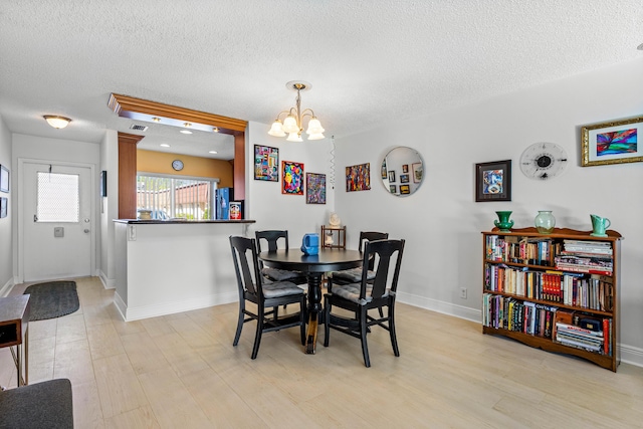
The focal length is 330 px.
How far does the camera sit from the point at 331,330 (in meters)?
3.15

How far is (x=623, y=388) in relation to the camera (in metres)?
2.11

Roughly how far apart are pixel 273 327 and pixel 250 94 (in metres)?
2.18

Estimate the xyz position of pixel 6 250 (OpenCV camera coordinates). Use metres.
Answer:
(-4.25, 0.49, 4.50)

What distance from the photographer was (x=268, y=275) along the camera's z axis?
323 cm

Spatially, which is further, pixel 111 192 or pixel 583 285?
pixel 111 192

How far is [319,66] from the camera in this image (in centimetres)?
265

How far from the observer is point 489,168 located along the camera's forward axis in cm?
331

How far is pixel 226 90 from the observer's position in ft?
10.4

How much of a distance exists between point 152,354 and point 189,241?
144cm

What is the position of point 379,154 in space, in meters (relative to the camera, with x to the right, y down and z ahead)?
(0.77, -0.80, 4.45)

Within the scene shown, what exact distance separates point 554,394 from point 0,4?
3.93 m

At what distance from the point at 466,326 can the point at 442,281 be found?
0.57 metres

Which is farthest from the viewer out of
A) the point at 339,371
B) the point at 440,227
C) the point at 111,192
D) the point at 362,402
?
the point at 111,192

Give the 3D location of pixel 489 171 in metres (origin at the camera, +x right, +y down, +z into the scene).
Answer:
(1.67, -0.43, 3.31)

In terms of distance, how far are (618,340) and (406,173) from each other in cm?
246

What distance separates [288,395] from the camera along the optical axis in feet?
6.64

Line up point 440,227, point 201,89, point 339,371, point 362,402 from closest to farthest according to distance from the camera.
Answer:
point 362,402 < point 339,371 < point 201,89 < point 440,227

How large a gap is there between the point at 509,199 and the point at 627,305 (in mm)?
1176

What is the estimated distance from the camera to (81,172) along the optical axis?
554 cm

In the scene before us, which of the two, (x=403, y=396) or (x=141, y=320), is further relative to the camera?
(x=141, y=320)

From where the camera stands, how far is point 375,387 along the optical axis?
83.3 inches

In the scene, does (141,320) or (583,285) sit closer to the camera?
(583,285)
